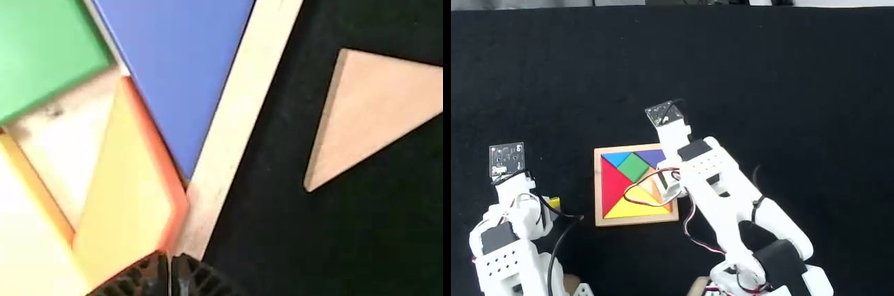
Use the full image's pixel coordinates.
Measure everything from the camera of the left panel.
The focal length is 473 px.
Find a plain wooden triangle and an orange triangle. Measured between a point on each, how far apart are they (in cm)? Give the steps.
Plain wooden triangle: pixel (372, 108), depth ≈ 11.5 cm
Orange triangle: pixel (126, 197), depth ≈ 12.5 cm
Difference across the image ≈ 6.5 cm
Depth difference = 12.5 − 11.5 = 1.0 cm
Straight-line distance = √(difference across the image² + depth difference²) = √(6.5² + 1.0²) = 6.6 cm
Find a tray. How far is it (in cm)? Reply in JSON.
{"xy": [231, 161], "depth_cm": 12.4}
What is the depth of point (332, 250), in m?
0.133
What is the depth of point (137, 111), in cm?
11.8
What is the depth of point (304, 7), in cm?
11.2
